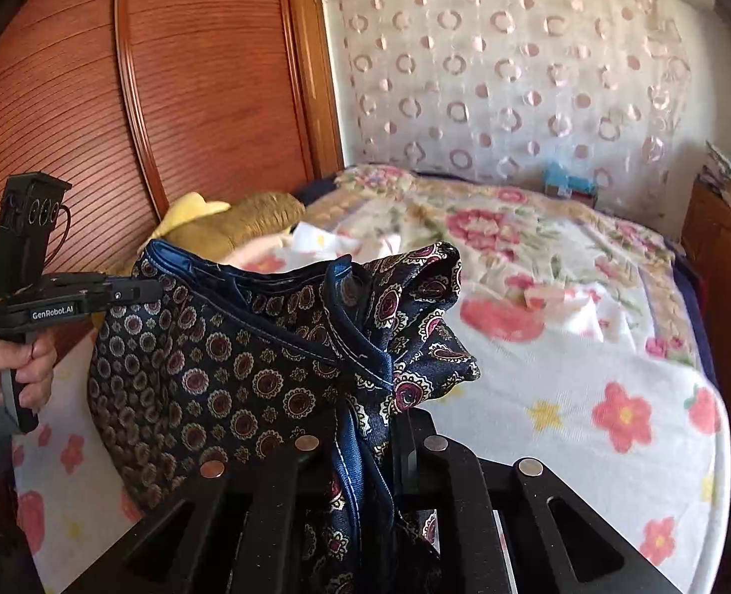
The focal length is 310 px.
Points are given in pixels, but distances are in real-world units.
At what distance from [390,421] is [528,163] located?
6.585ft

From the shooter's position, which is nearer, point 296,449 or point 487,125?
point 296,449

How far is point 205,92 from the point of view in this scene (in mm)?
766

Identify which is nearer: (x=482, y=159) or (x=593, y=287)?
(x=593, y=287)

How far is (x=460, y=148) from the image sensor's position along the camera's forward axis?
5.915ft

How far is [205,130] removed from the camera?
828 millimetres

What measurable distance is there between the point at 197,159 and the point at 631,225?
5.427 ft

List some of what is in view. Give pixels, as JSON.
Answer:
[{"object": "wooden panel", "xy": [118, 119]}]

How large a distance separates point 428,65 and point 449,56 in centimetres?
15.3

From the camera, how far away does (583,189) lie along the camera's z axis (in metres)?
1.38

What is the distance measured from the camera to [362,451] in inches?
3.34

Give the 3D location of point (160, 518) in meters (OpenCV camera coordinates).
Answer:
(-0.048, 0.051, 0.048)

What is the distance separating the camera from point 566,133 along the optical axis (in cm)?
138.3

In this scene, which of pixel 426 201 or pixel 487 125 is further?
pixel 487 125

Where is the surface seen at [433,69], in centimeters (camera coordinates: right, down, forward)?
(41.0, -141.2, 155.3)

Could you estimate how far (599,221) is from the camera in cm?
97.1

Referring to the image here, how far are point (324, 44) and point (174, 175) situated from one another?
168.0 cm

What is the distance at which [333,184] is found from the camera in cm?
131.6
